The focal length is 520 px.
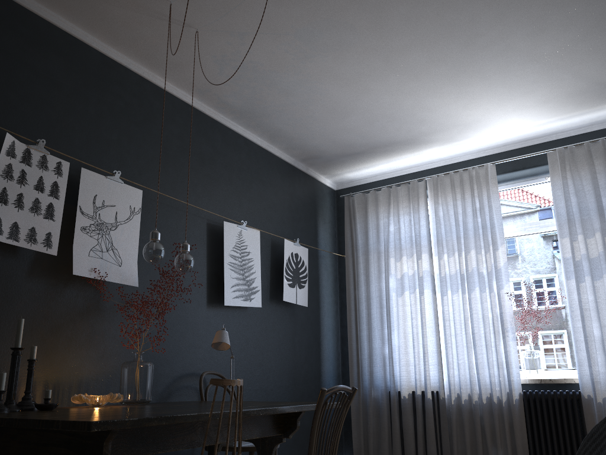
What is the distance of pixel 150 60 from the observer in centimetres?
364

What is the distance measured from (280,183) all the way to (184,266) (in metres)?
2.32

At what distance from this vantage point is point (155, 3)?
3.10m

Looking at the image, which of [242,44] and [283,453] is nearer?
[242,44]

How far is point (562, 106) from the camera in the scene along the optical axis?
434cm

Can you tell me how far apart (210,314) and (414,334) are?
2039 mm

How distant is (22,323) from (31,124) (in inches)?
47.2

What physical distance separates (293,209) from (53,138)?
100 inches

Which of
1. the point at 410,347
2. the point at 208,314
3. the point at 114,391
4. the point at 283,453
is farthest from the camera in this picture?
the point at 410,347

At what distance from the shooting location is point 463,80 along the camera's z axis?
3.94 meters

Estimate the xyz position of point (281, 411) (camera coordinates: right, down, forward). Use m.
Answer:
(-0.10, 0.82, 2.45)

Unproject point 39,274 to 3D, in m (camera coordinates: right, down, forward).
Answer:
(-1.44, 0.21, 2.87)

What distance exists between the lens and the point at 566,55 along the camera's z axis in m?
3.66

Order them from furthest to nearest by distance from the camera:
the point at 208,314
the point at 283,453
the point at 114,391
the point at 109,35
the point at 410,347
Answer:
the point at 410,347 → the point at 283,453 → the point at 208,314 → the point at 109,35 → the point at 114,391

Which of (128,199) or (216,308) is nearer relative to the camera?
(128,199)

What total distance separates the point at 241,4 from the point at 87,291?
1.93 meters

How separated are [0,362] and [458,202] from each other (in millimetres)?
3947

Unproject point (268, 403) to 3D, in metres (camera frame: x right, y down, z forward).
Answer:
(-0.19, 0.93, 2.91)

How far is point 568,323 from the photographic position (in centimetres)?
462

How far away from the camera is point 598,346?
4.13 meters

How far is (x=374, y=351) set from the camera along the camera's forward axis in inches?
204

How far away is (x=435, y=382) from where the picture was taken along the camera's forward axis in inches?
188

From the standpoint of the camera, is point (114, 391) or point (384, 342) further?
point (384, 342)
